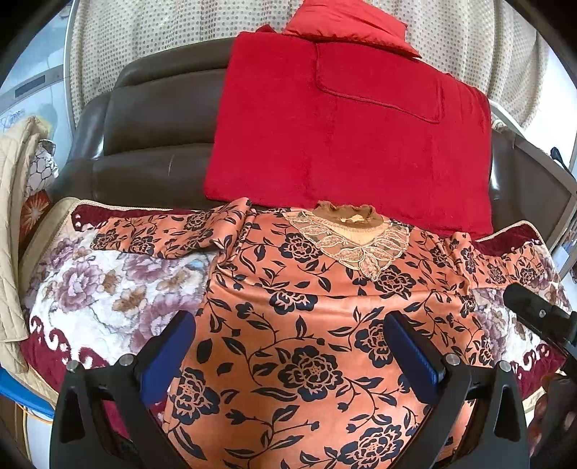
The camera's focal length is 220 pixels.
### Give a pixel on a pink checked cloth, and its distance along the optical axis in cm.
not found

### Which object, point <454, 323> or point <431, 262>, has more distance to the camera?
point <431, 262>

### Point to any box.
no box in this image

### How much distance separates the camera from point <335, 220>?
47.8 centimetres

### Where in the image can you see a red cloth?
<346, 123>

